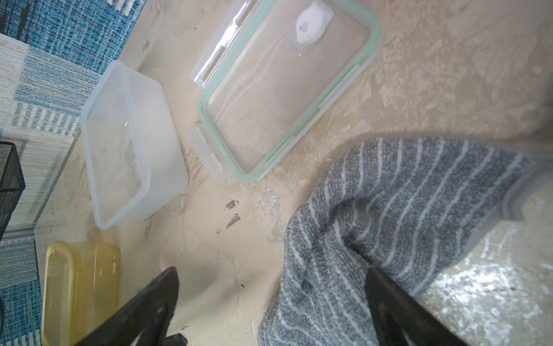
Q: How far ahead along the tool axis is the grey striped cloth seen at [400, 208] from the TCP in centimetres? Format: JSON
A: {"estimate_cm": 6}
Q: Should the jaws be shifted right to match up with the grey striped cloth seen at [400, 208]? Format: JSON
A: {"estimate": true}
